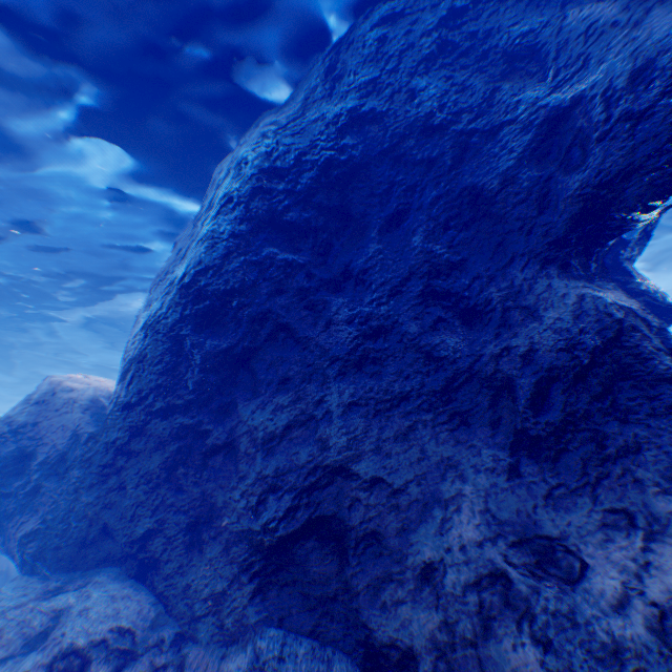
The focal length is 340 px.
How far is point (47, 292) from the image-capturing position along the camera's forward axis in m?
11.7

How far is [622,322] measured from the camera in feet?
11.7

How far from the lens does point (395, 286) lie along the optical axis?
5117 mm

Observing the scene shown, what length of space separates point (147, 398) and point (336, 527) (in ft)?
12.1

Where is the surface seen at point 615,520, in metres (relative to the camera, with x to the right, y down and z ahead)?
(2.57, 1.69, 3.08)

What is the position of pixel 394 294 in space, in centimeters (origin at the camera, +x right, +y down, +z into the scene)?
(88, -63, 508)

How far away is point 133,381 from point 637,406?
6.76 meters

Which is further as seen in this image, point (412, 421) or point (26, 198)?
point (26, 198)

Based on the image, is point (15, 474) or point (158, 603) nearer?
point (158, 603)

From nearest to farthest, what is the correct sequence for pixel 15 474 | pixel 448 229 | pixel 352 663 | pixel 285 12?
pixel 352 663 < pixel 448 229 < pixel 285 12 < pixel 15 474

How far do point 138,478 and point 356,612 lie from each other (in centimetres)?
394

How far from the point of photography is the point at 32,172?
7395 millimetres

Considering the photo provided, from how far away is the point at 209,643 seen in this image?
4188mm

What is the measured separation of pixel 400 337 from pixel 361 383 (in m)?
0.87

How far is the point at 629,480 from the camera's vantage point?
314cm

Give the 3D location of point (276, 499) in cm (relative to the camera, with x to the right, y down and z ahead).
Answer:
(-76, 209, 430)

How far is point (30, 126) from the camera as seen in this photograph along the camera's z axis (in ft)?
21.3

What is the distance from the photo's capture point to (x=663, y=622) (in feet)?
7.98

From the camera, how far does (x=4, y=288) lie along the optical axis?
439 inches

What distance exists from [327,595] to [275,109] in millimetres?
7717

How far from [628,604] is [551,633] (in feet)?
2.02

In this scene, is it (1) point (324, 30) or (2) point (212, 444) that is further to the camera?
(1) point (324, 30)

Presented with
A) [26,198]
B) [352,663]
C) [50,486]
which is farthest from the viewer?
[26,198]
